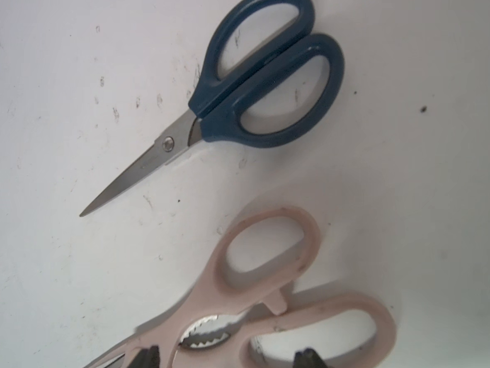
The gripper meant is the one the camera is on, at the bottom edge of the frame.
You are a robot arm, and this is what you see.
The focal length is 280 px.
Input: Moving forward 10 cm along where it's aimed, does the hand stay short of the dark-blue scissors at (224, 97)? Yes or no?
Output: No.
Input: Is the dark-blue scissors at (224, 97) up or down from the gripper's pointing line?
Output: Up.
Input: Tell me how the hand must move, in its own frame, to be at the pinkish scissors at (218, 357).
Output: Left by 0.2 cm, down by 3.6 cm, forward by 2.9 cm.
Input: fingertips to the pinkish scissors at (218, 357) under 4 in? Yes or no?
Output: Yes.
